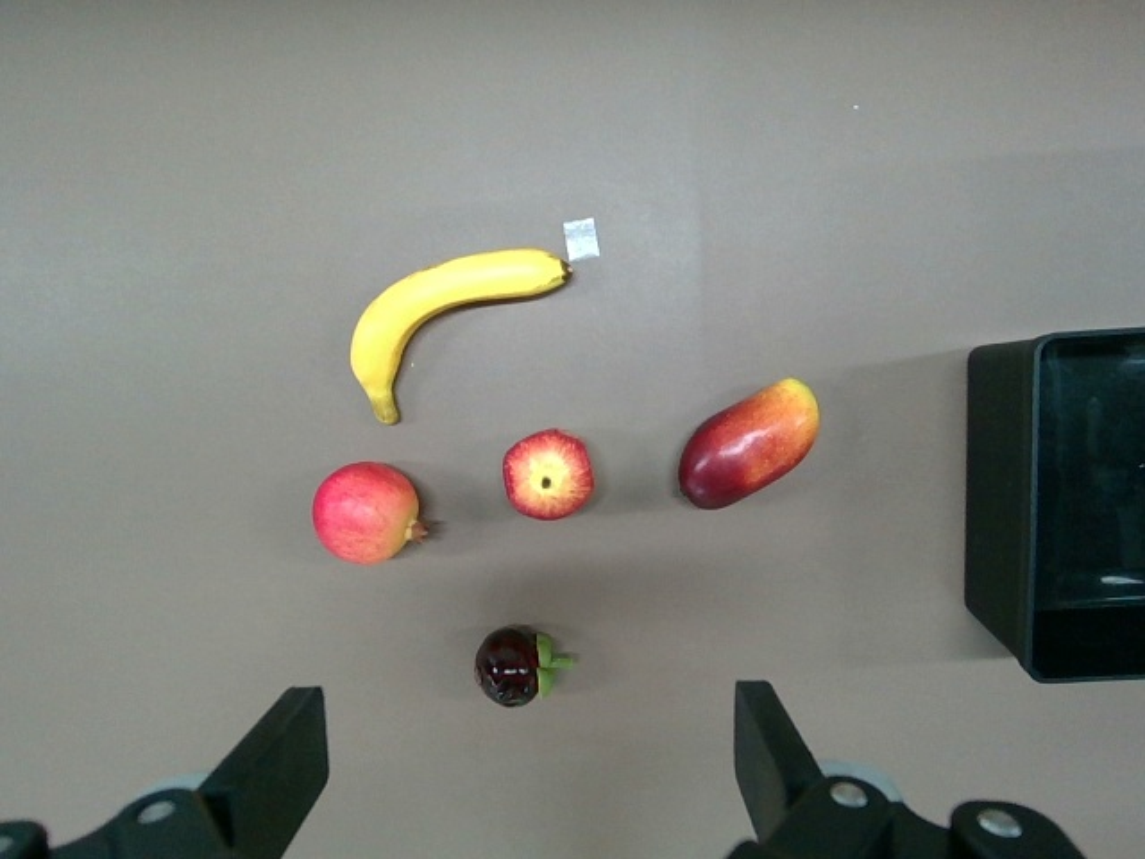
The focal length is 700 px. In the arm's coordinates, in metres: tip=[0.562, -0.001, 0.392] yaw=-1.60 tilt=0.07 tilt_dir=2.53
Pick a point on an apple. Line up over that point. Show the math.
Apple: pixel (550, 475)
Where the gripper would land: (582, 452)
Error right in the picture ≈ -0.023 m
Error up in the picture ≈ -0.013 m
Picture right, in the arm's axes = (cos(yaw), sin(yaw)) = (cos(-1.60), sin(-1.60)) = (-0.029, -1.000)
Picture up, in the arm's axes = (-sin(yaw), cos(yaw)) = (1.000, -0.029)
Move = error right × picture right + error up × picture up = -0.023 × (-0.029, -1.000) + (-0.013) × (1.000, -0.029) = (-0.012, 0.023) m
Goal = tip + move = (0.562, -0.001) + (-0.012, 0.023) = (0.550, 0.022) m
Length of the move = √((-0.012)² + 0.023²) = 0.026 m
Lined up before moving (within 0.02 m)? 0.026 ≥ 0.02, so no
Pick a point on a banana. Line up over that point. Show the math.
Banana: pixel (448, 305)
Where the gripper would land: (582, 452)
Error right in the picture ≈ -0.099 m
Error up in the picture ≈ 0.110 m
Picture right, in the arm's axes = (cos(yaw), sin(yaw)) = (cos(-1.60), sin(-1.60)) = (-0.029, -1.000)
Picture up, in the arm's axes = (-sin(yaw), cos(yaw)) = (1.000, -0.029)
Move = error right × picture right + error up × picture up = -0.099 × (-0.029, -1.000) + 0.110 × (1.000, -0.029) = (0.113, 0.096) m
Goal = tip + move = (0.562, -0.001) + (0.113, 0.096) = (0.675, 0.095) m
Length of the move = √(0.113² + 0.096²) = 0.148 m
Lined up before moving (within 0.02 m)? 0.148 ≥ 0.02, so no
